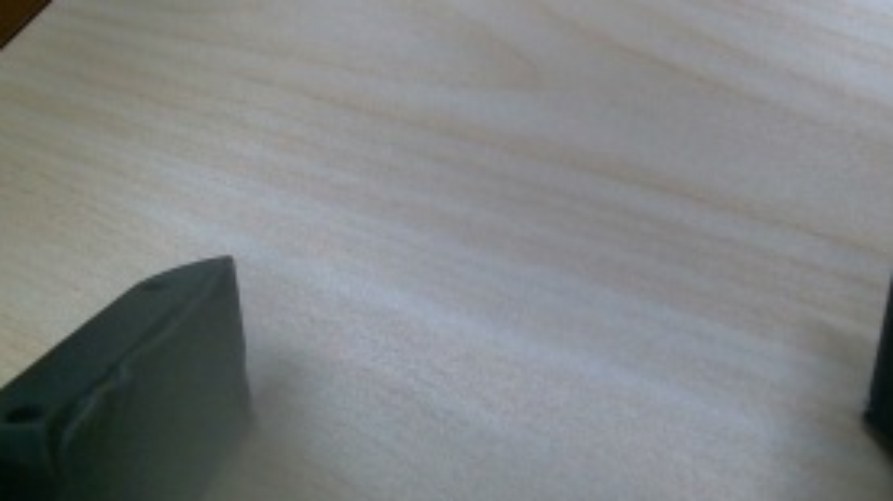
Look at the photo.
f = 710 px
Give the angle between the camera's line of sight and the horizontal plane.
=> About 64 degrees.
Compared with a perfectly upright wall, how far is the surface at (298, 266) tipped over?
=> About 90 degrees.
